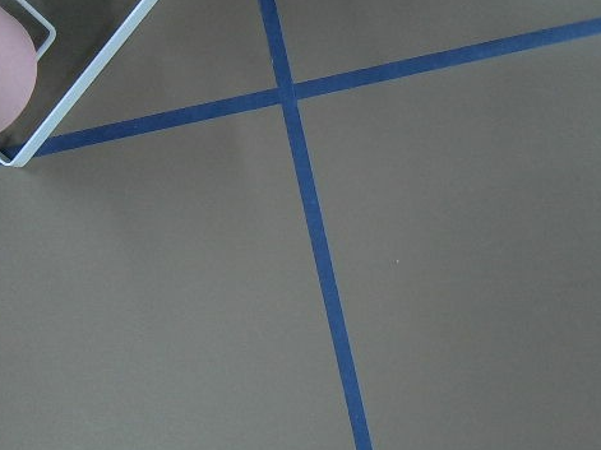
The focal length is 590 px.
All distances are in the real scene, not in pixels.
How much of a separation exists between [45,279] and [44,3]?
16.8 centimetres

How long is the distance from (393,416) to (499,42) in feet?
0.791

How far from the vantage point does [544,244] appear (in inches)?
14.29

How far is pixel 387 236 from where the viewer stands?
0.367 meters

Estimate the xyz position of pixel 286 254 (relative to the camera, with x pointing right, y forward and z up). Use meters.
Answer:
(-0.009, 0.369, -0.018)

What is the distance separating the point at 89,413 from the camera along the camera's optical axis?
37.7cm

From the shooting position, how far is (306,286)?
14.55 inches

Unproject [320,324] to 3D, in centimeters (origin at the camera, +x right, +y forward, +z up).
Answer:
(1.3, 37.0, -6.2)

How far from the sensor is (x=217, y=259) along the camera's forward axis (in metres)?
0.371

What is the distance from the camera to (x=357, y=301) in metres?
0.368

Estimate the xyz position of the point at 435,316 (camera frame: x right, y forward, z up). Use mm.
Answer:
(85, 367, -58)

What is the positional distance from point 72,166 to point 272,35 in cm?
14.7

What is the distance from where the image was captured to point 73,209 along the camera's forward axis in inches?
14.72

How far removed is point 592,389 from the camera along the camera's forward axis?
36.4 centimetres

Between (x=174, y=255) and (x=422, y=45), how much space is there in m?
0.200

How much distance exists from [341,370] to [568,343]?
0.472ft

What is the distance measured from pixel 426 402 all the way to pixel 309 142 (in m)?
0.179

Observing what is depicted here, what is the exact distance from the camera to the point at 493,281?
0.365 metres
